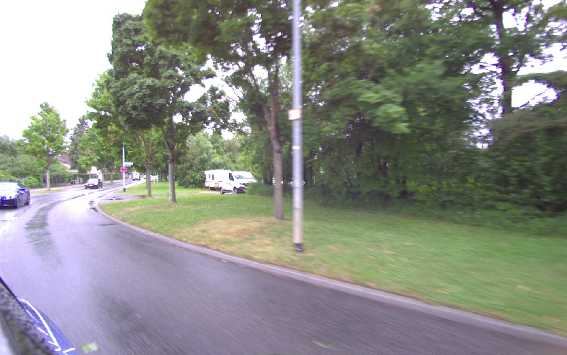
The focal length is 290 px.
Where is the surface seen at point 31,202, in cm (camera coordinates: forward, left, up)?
(2032, 1707, -174)

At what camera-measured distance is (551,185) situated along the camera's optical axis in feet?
24.7

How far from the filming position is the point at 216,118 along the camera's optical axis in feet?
46.3

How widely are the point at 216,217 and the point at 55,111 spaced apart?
35.9 metres

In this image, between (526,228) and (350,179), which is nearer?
(526,228)

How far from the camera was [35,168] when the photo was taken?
138ft

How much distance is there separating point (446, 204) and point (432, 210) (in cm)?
103

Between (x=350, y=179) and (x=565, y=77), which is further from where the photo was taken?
(x=350, y=179)

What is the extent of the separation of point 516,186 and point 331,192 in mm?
6483

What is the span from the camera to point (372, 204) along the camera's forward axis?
11.5 m

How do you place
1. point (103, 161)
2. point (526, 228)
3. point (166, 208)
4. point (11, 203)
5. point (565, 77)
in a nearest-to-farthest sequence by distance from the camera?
point (565, 77), point (526, 228), point (166, 208), point (11, 203), point (103, 161)

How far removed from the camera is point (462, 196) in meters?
9.48

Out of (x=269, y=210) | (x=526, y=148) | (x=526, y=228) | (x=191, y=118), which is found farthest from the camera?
(x=191, y=118)

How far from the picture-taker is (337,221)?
28.1ft

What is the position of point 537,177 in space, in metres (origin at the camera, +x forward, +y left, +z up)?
(8.70, -7.63, -0.02)

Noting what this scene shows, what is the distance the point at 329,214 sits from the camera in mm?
10297

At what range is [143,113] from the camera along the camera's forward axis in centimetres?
1291

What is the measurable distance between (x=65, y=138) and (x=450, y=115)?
41.4 meters

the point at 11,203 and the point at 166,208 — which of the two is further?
the point at 11,203

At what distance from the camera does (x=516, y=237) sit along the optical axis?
630cm

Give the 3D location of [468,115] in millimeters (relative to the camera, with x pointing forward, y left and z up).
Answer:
(8901, -5712, 1788)

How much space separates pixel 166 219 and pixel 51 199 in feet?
66.1

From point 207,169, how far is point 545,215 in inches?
1365
